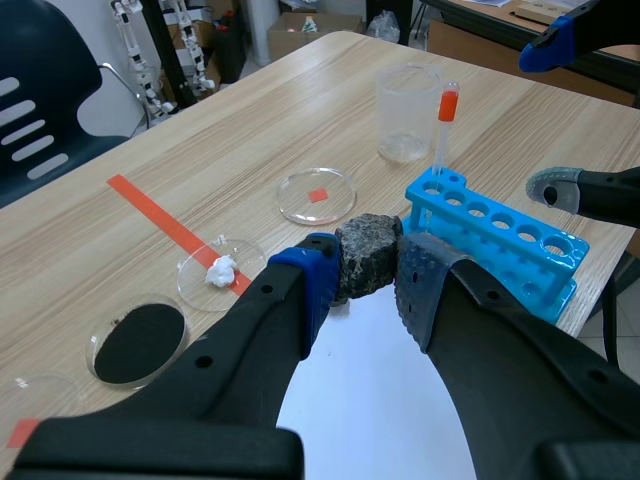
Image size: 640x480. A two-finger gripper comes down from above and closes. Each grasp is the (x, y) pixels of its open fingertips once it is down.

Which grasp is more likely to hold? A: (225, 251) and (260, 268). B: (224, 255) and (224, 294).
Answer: B

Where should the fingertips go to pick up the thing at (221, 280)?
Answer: [[223, 249], [223, 302]]

